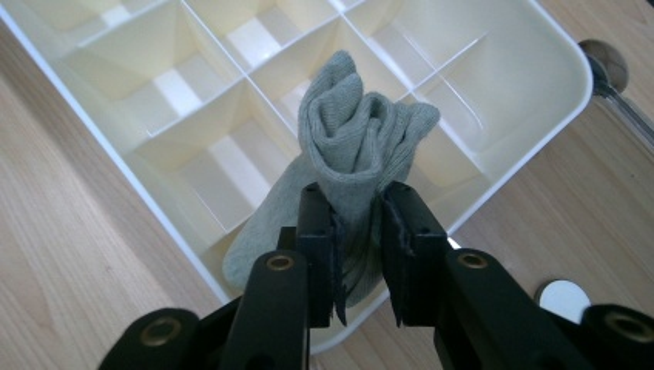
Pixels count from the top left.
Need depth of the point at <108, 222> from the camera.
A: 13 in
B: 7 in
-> B
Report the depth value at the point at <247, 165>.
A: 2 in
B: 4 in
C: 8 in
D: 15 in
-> C
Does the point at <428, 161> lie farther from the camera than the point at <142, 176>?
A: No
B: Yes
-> B
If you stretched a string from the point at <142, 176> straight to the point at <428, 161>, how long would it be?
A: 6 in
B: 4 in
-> A
